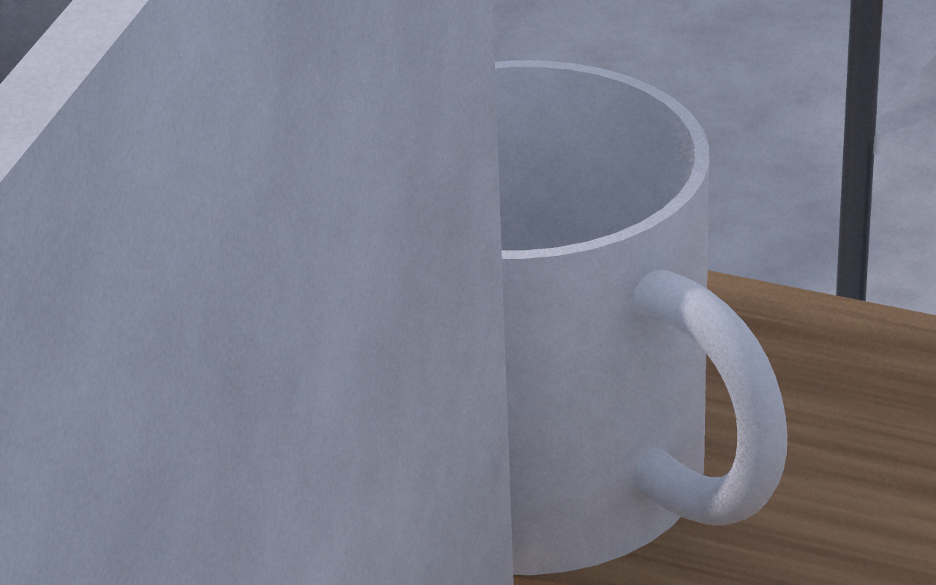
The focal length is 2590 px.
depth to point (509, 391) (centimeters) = 53
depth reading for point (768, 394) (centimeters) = 51
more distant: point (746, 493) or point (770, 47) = point (770, 47)
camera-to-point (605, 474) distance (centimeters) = 55
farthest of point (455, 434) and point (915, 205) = point (915, 205)
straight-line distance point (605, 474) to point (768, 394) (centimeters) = 5
